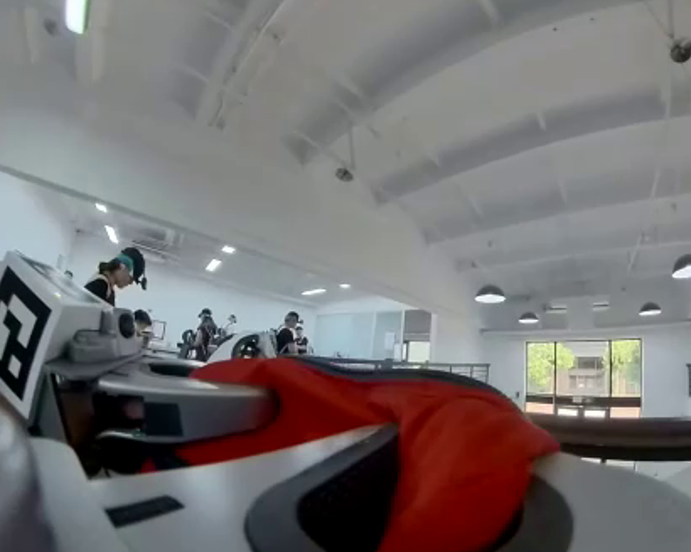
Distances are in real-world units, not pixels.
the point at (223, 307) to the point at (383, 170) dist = 6.39 metres
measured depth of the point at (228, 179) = 3.20 metres
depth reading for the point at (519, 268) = 5.09 metres
